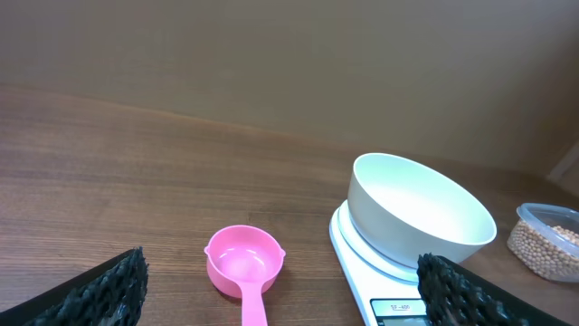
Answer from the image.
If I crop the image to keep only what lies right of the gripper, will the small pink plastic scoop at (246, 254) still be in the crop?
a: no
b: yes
a
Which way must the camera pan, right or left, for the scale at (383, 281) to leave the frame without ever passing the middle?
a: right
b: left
b
